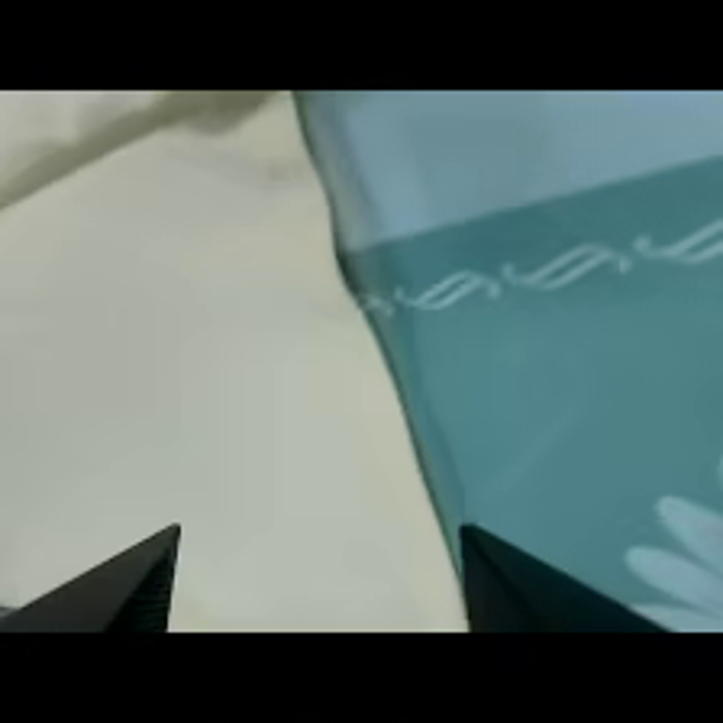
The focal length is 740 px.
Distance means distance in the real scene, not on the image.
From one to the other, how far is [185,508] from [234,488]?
0.121 feet

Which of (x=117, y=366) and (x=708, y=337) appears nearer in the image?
(x=708, y=337)

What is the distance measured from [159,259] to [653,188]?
179 mm

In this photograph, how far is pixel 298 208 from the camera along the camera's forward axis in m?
0.244

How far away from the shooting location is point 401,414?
0.253 metres

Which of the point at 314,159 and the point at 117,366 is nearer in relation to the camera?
the point at 314,159

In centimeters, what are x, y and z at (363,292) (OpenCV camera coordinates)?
(1.6, -3.6, 24.3)

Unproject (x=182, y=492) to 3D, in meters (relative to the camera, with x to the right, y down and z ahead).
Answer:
(-0.060, 0.042, 0.339)

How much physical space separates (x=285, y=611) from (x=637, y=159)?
23.2 centimetres

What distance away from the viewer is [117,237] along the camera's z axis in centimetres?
29.8

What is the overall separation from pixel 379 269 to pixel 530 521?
9.5cm

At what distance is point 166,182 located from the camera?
10.68 inches

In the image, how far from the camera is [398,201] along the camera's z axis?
0.732ft

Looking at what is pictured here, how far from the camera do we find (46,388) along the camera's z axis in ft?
1.212

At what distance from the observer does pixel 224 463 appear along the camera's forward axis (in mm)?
314

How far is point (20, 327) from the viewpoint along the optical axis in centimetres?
36.0

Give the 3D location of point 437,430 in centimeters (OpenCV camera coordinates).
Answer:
(4.1, 1.0, 24.7)

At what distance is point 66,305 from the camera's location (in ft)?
1.095

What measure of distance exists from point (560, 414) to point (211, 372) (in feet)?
0.455

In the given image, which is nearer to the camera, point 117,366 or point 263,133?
point 263,133
